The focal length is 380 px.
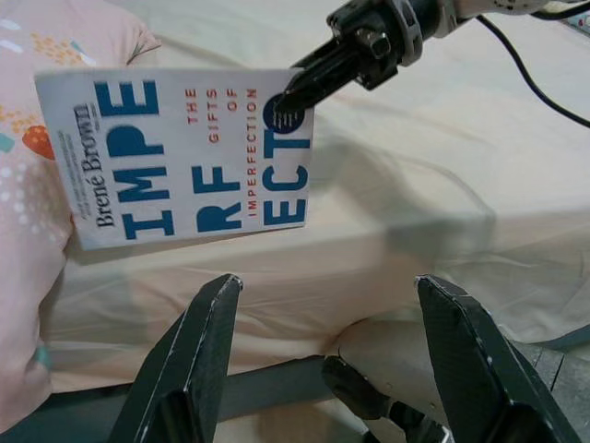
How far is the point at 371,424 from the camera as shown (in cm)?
41.4

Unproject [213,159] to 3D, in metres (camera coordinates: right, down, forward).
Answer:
(-0.064, -0.047, 0.287)

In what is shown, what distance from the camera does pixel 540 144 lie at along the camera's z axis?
0.460 m

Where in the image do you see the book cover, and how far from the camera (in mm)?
[185, 156], 279 mm

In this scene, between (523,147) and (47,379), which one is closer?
(47,379)

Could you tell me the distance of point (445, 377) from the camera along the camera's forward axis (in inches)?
3.56

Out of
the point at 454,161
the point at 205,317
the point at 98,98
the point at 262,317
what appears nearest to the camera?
the point at 205,317

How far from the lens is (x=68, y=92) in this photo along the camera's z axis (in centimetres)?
23.8

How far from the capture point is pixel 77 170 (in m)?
0.261

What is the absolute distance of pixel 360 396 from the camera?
0.389 meters

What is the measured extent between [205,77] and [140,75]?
0.041 metres

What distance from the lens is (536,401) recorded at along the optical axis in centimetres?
6.7

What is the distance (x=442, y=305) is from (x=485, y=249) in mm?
358

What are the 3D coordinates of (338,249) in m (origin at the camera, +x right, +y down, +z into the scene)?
(0.038, 0.027, 0.353)

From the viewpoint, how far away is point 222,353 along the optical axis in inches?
3.67

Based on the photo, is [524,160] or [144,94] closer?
[144,94]

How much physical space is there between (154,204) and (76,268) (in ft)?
0.282

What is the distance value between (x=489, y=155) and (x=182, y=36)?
0.522 m
